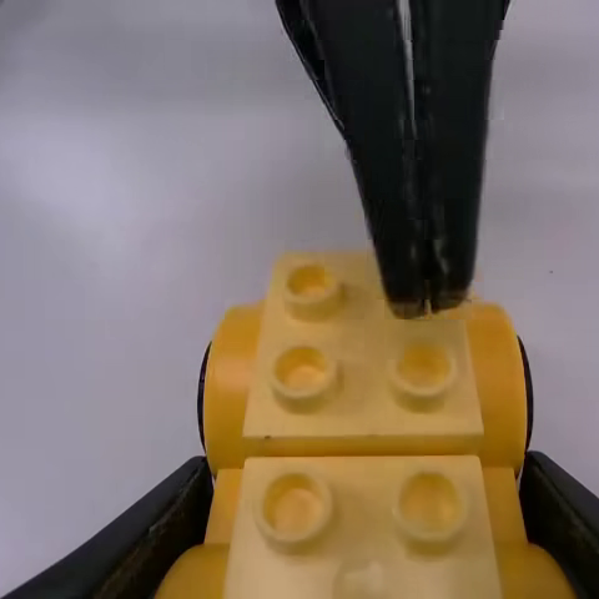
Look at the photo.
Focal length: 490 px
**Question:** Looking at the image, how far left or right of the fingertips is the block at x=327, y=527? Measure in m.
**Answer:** Maybe 0.005 m left.

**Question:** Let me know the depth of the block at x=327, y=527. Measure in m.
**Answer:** It's 0.059 m away.

